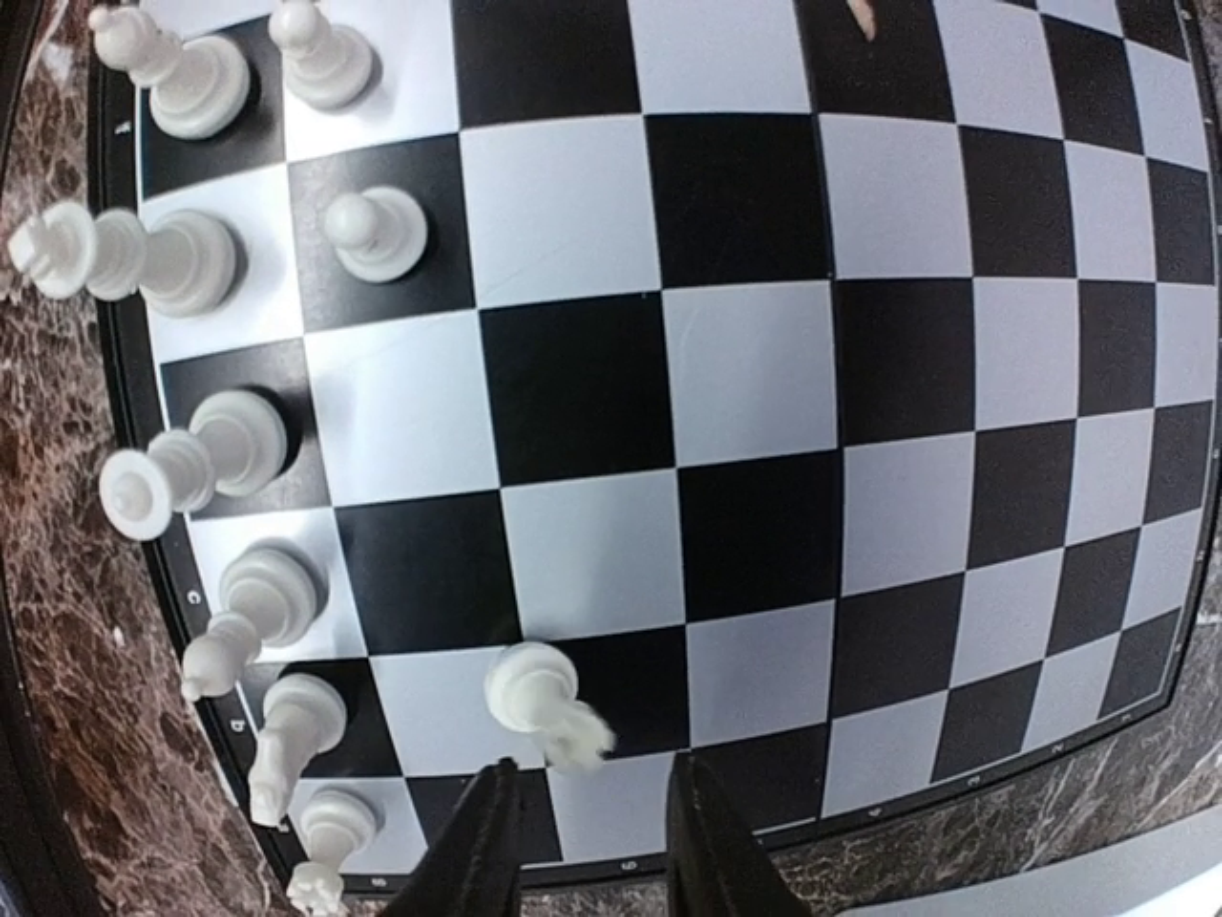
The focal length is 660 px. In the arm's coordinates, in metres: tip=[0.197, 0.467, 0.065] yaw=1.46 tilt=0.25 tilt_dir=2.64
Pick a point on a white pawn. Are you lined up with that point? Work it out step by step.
White pawn: pixel (539, 702)
Going straight down, the gripper lands at: (581, 698)
Offset right in the picture ≈ -0.008 m
Offset up in the picture ≈ 0.003 m
Picture right, in the arm's axes = (cos(yaw), sin(yaw)) = (cos(1.46), sin(1.46)) = (0.111, 0.994)
Picture up, in the arm's axes = (-sin(yaw), cos(yaw)) = (-0.994, 0.111)
Move = offset right × picture right + offset up × picture up = -0.008 × (0.111, 0.994) + 0.003 × (-0.994, 0.111) = (-0.004, -0.008) m
New position = tip + move = (0.197, 0.467) + (-0.004, -0.008) = (0.193, 0.459) m
Distance to move = √((-0.004)² + (-0.008)²) = 0.009 m
Lined up (within 0.02 m)? 0.009 < 0.02, so yes
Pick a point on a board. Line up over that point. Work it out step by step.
Board: pixel (764, 383)
Going straight down, the gripper lands at: (581, 698)
Offset right in the picture ≈ 0.034 m
Offset up in the picture ≈ 0.059 m
Picture right, in the arm's axes = (cos(yaw), sin(yaw)) = (cos(1.46), sin(1.46)) = (0.111, 0.994)
Picture up, in the arm's axes = (-sin(yaw), cos(yaw)) = (-0.994, 0.111)
Move = offset right × picture right + offset up × picture up = 0.034 × (0.111, 0.994) + 0.059 × (-0.994, 0.111) = (-0.055, 0.040) m
New position = tip + move = (0.197, 0.467) + (-0.055, 0.040) = (0.142, 0.507) m
Distance to move = √((-0.055)² + 0.040²) = 0.068 m
Lined up before the move (within 0.02 m)? 0.068 ≥ 0.02, so no
